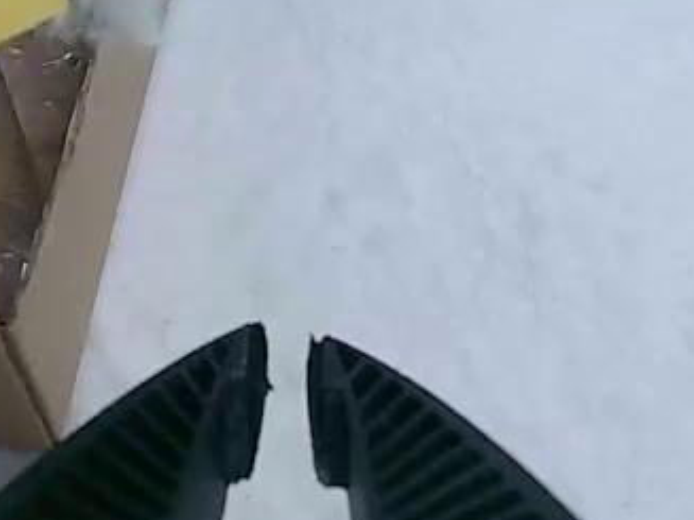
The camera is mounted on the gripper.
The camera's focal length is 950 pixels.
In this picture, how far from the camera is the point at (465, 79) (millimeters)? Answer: 261 millimeters
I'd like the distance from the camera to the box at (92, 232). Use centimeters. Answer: 21.4 centimeters
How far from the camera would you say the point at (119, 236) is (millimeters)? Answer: 229 millimeters
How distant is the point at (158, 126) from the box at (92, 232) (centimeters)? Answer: 4.4 centimeters
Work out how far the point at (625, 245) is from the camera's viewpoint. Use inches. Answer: 9.2 inches
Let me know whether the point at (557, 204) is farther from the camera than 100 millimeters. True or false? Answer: true
